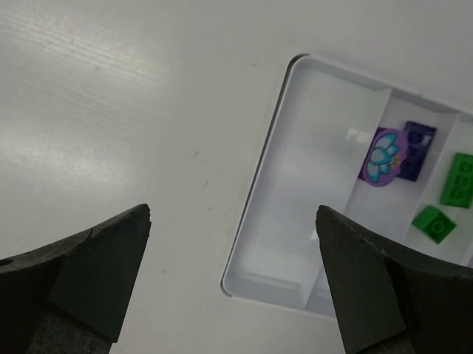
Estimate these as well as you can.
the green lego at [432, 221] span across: 38mm.
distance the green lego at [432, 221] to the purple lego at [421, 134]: 105mm.
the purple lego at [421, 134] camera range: 315mm.
